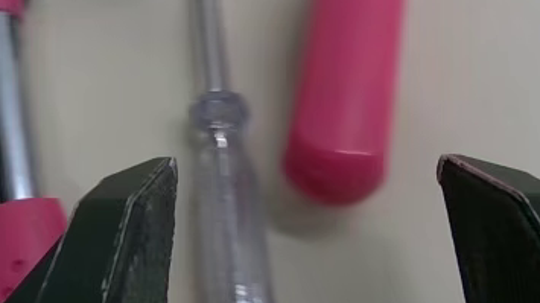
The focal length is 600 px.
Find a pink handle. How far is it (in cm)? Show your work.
Position in the image: (335, 160)
Edges: (313, 13), (401, 30)
Size in the image = sqrt((401 - 313)^2 + (30 - 13)^2) = 90 px
Actual size ≈ 1.8 cm
Distance from the camera = focal length * actual size / size in the image = 600 * 1.8 / 90 = 12.0 cm
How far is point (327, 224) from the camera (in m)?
0.117
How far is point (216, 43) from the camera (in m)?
0.131
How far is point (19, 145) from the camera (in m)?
0.120
